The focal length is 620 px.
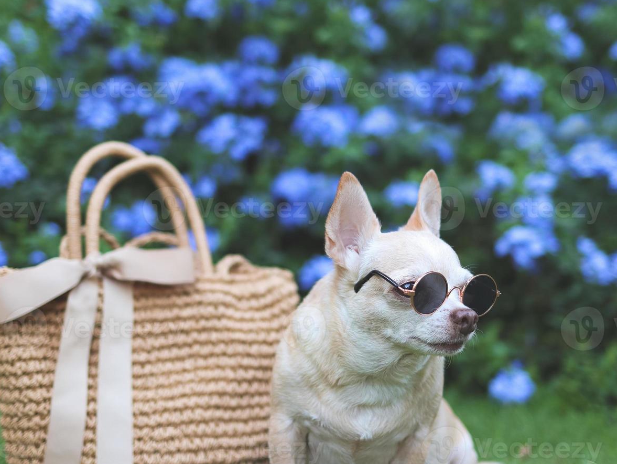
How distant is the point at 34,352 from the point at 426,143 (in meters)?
2.44

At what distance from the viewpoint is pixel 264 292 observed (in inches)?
98.3

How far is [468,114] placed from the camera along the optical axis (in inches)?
161

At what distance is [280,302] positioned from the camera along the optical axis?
2.54 meters

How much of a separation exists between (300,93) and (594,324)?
2151 mm

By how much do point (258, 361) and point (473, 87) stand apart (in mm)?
2485

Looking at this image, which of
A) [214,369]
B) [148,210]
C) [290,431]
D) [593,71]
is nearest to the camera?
[290,431]

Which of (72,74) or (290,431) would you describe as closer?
(290,431)

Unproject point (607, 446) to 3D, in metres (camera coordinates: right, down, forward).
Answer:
(1.37, 0.98, 2.89)

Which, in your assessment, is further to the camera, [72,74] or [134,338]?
[72,74]

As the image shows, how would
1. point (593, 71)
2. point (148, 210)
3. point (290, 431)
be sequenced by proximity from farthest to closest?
point (593, 71) → point (148, 210) → point (290, 431)

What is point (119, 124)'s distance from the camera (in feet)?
11.8

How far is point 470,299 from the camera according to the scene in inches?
68.5

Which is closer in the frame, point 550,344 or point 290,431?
point 290,431

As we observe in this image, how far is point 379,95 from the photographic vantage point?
3.85m

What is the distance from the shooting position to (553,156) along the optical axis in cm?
372

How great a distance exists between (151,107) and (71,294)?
5.25ft

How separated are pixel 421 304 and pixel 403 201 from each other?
1.78 meters

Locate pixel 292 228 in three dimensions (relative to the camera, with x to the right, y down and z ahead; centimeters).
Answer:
(-10, -2, 368)

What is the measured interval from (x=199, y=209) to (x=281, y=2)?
137 centimetres

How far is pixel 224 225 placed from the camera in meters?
3.42

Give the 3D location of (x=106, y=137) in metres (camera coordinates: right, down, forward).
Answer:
(-1.16, -0.54, 3.56)

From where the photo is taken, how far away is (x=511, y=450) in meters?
2.76
